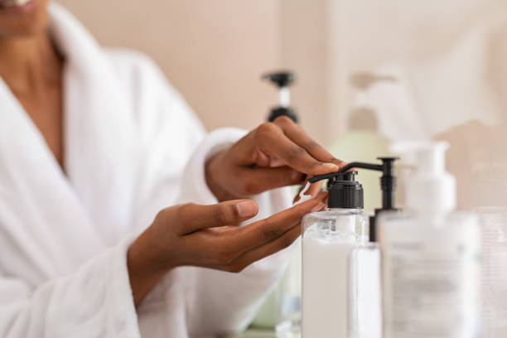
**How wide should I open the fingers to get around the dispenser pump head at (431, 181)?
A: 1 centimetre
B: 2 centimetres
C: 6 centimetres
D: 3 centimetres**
D

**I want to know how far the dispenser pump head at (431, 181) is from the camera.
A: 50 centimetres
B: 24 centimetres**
A

